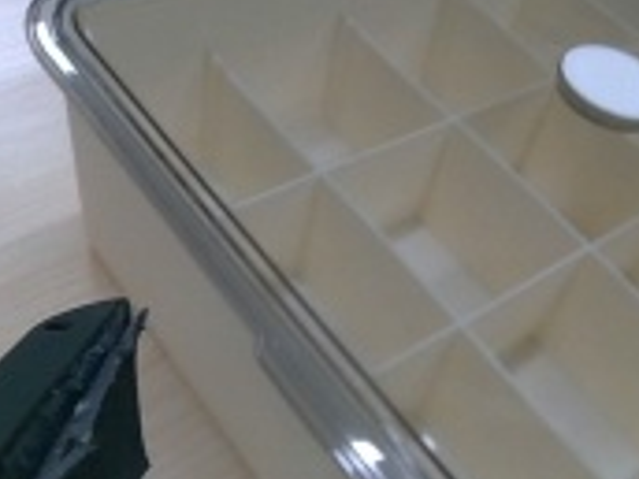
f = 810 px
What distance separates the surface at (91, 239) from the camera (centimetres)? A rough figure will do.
Roughly 27 cm
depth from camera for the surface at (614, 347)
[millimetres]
Roughly 251 mm
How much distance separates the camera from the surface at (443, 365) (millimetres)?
Roughly 225 mm
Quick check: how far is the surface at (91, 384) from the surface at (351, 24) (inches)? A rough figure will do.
Roughly 9 in
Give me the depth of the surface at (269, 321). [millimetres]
Roughly 166 mm
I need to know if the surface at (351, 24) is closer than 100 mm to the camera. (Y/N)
N
